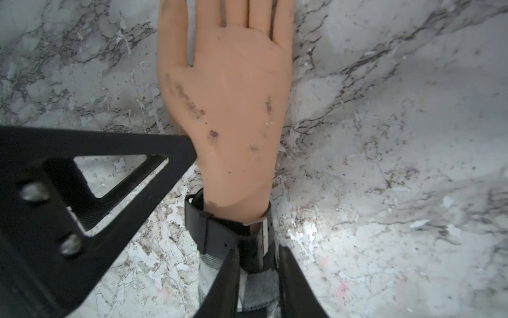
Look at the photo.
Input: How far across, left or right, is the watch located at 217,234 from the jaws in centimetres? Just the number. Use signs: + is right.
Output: -2.3
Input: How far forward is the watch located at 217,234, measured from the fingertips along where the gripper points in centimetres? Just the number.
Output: 1.5
